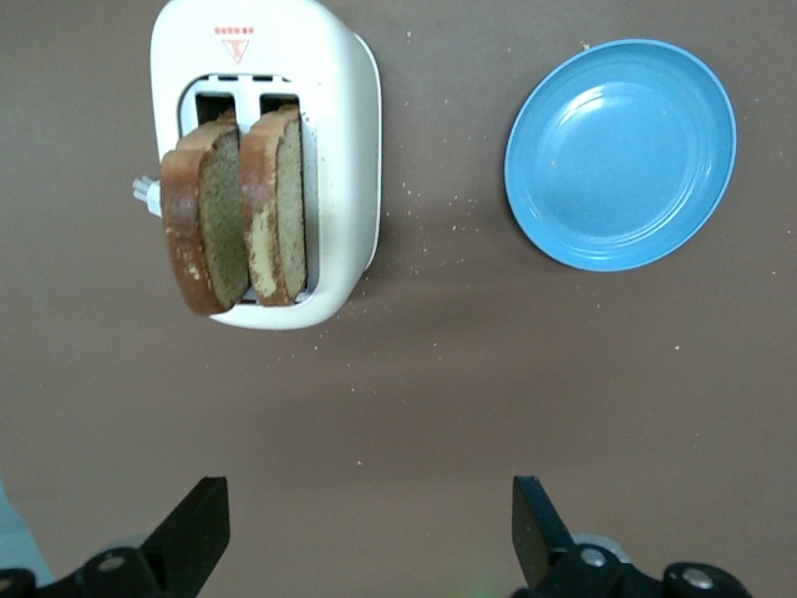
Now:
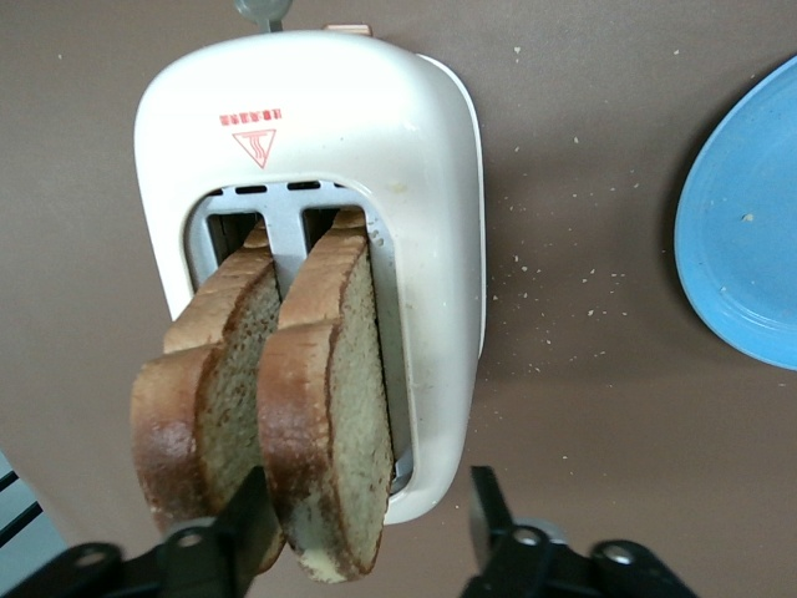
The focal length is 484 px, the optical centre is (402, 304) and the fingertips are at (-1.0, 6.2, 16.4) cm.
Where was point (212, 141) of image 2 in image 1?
[207, 42]
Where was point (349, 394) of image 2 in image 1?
[285, 181]
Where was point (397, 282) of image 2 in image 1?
[316, 144]
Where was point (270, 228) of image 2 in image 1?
[238, 105]
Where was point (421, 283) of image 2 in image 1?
[331, 144]
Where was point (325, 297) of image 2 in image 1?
[276, 126]
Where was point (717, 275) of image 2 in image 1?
[536, 205]
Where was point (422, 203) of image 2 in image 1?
[334, 94]
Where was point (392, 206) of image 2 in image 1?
[317, 93]
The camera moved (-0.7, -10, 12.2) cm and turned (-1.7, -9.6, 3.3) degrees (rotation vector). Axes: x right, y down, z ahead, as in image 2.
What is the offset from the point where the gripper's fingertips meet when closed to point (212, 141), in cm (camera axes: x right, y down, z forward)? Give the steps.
Match in image 1: (207, 42)
Lens distortion: small
With the camera's turn undone = (207, 42) rotated by (1.7, 9.6, -3.3) degrees = (280, 47)
Disparity in y = 47 - 141 = -94 px
Pixels from centre = 47 - 304 = -257 px
Depth = (focal length * move down - pixels from centre * move ahead) / disparity = (484 * (-10) - (-257) * 12.2) / (-94) = (-4840 - (-3135.4)) / (-94) = -1704.6 / (-94) = 18.1 cm
Right of the camera = (x - centre x) * depth / focal length = (212 - 402) * 18.1 / 484 = -7.1 cm
Down from the camera = (y - centre y) * depth / focal length = (141 - 304) * 18.1 / 484 = -6.1 cm
From the fingertips = (right, down, depth) - fingertips = (-7.1, -6.1, 18.1) - (-1.0, 6.2, 16.4) = (-6.1, -12.3, 1.7) cm
Between the fingers? no
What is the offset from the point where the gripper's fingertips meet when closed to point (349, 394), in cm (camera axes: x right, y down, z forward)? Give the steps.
Match in image 1: (285, 181)
Lens distortion: small
With the camera's turn undone = (285, 181) rotated by (1.7, 9.6, -3.3) degrees = (361, 174)
Disparity in y = 174 - 394 = -220 px
Pixels from centre = 174 - 304 = -130 px
Depth = (focal length * move down - pixels from centre * move ahead) / disparity = (484 * (-10) - (-130) * 12.2) / (-220) = (-4840 - (-1586)) / (-220) = -3254 / (-220) = 14.8 cm
Right of the camera = (x - centre x) * depth / focal length = (349 - 402) * 14.8 / 484 = -1.6 cm
Down from the camera = (y - centre y) * depth / focal length = (394 - 304) * 14.8 / 484 = 2.8 cm
From the fingertips = (right, down, depth) - fingertips = (-1.6, 2.8, 14.8) - (-1.0, 6.2, 16.4) = (-0.6, -3.4, -1.6) cm
Between the fingers? no
